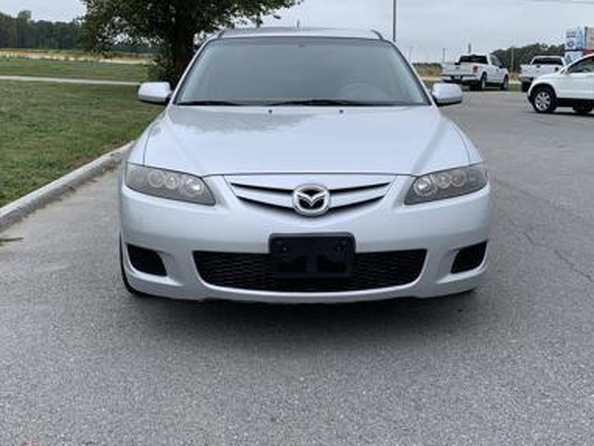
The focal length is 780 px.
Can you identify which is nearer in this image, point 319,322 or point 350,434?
point 350,434

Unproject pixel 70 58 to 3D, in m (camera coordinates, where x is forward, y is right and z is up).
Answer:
(61.99, -18.07, 13.18)

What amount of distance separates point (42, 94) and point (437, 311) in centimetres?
1612

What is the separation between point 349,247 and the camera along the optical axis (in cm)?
357

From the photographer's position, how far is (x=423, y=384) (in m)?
3.44

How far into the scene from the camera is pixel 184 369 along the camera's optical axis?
3624 millimetres

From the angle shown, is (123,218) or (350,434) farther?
(123,218)

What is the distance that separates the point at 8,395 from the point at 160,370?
645mm

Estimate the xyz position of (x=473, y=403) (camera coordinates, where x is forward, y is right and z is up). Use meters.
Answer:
(3.25, 0.73, -0.75)

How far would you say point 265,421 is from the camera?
123 inches

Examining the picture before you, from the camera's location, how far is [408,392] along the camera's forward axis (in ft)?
11.0

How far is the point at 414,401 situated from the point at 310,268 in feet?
2.48

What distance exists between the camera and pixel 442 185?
12.6 ft

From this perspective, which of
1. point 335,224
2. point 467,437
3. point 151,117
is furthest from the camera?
point 151,117

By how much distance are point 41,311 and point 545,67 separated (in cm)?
3960

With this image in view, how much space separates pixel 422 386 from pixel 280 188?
3.57 feet

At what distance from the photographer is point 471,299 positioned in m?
4.55

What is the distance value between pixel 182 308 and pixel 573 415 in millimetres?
2175

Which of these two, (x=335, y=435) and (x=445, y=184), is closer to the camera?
(x=335, y=435)

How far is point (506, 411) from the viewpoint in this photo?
10.4ft

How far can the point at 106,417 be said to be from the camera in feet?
10.4

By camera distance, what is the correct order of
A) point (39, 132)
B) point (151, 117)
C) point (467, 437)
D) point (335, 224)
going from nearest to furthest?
point (467, 437) < point (335, 224) < point (39, 132) < point (151, 117)

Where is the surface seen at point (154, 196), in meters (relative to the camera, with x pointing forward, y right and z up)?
(3.85, -0.70, 0.13)
